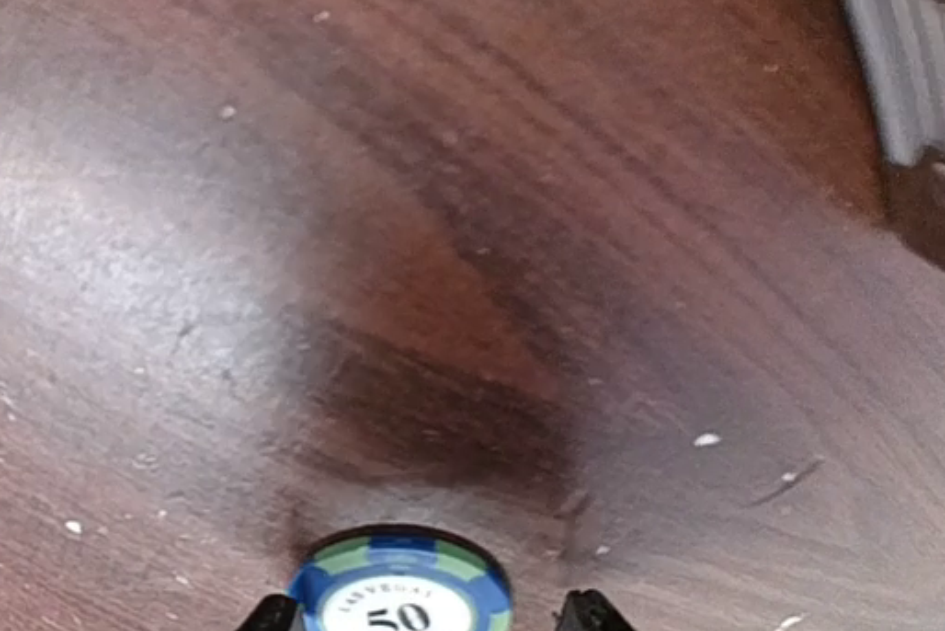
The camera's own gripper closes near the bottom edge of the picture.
**Question:** What's the spacing between the jaw tips and the blue disc near (403,606)?
**Answer:** That's about 0.6 centimetres.

